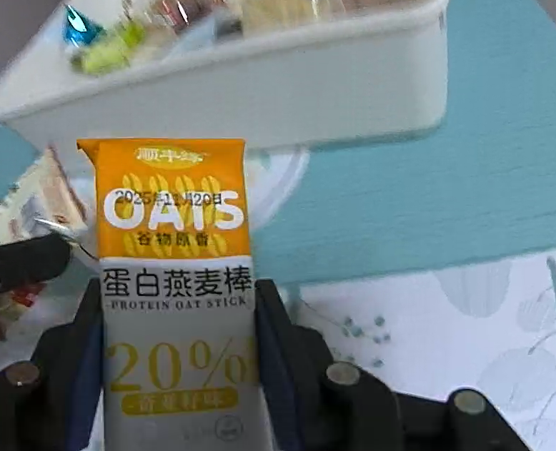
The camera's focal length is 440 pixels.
Estimate the distance from the camera to the white bin located at (251, 93).
A: 0.12 meters
B: 0.22 meters
B: 0.22 meters
From where this photo was taken, how far away is the spot at (241, 433)?
A: 0.10 meters
B: 0.05 meters
A: 0.10 meters
How far from the camera would you say the spot at (181, 203) is?
A: 0.12 meters
B: 0.23 meters
C: 0.08 meters
D: 0.16 meters
A: 0.12 meters
Estimate the real-world distance between the spot at (196, 83) and the white bin located at (251, 93). Report lengths in meters. A rough figure will do.
0.03 meters
